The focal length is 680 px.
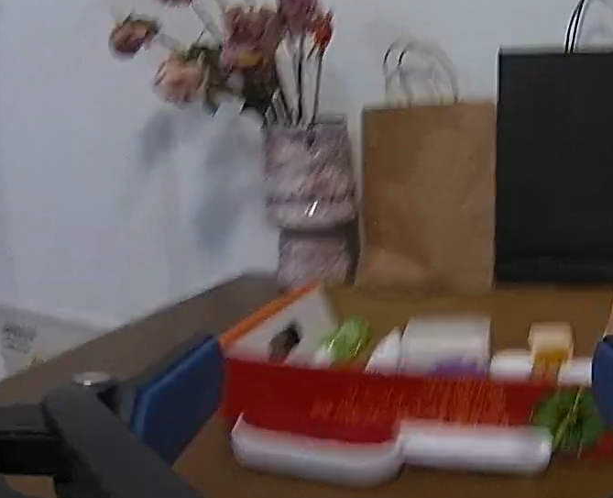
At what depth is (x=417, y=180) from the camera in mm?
925

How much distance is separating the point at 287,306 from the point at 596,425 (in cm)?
33.9

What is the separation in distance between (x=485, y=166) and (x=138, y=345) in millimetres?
493

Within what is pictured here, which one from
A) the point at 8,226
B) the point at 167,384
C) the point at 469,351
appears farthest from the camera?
the point at 8,226

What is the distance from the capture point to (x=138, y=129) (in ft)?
4.022

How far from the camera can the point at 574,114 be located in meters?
0.764

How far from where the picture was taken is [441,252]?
2.974 feet

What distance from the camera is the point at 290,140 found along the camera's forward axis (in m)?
0.934

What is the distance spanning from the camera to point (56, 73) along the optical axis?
4.289ft

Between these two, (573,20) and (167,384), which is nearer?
(167,384)

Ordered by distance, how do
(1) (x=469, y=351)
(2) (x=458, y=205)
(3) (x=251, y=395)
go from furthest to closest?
(2) (x=458, y=205) → (1) (x=469, y=351) → (3) (x=251, y=395)

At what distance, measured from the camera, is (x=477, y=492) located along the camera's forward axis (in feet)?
1.459

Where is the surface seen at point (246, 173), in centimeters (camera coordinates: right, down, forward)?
(-10.0, -12.3, 113.2)

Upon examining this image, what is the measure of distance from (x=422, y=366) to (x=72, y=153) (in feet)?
3.095

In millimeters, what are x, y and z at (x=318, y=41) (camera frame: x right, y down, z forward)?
(11, -243, 783)

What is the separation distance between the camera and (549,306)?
665 mm

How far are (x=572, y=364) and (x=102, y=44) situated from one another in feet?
3.368

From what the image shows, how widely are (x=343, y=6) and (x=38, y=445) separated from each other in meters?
0.986

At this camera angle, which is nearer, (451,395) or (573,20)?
(451,395)

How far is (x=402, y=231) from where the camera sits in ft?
3.098

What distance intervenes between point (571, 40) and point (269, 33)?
0.404 meters

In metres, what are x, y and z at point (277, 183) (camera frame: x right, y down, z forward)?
(-0.042, -0.091, 0.961)

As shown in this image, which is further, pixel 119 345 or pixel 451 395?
pixel 119 345
